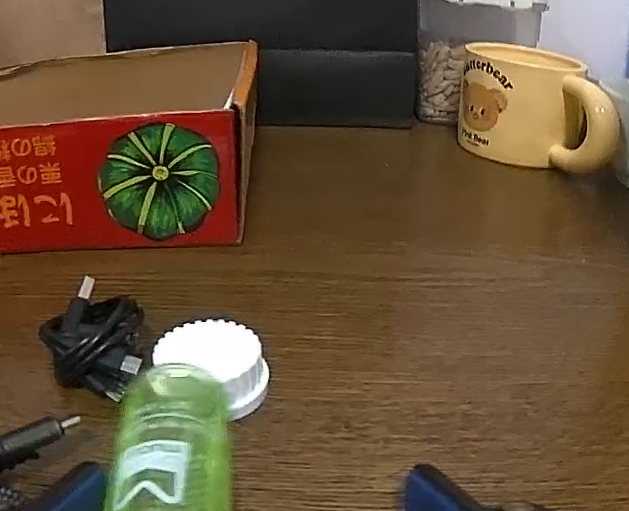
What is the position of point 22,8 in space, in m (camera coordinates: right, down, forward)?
(-0.265, -0.239, 0.509)

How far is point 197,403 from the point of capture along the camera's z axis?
167 millimetres

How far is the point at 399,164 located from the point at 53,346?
0.914ft

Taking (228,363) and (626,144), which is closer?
(228,363)

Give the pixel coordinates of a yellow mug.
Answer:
[526,106]

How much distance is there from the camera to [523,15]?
0.469m

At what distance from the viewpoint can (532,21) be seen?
1.549 ft

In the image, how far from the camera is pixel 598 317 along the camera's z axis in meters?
0.262

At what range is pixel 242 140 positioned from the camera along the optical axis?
0.954ft

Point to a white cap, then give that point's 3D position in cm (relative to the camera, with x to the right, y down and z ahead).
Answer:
(223, 363), at (-3.0, 3.5, 20.2)

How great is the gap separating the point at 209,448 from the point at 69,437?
6.5 centimetres

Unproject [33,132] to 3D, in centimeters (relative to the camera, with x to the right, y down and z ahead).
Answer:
(-13.1, -6.1, 27.3)

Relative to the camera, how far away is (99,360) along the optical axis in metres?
0.205

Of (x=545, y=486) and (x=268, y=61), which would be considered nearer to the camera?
(x=545, y=486)

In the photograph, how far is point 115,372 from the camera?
206 mm

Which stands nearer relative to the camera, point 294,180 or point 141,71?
point 294,180

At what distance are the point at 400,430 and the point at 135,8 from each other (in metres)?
0.417

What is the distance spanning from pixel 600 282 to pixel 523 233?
2.29 inches

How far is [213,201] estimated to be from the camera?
0.984 feet
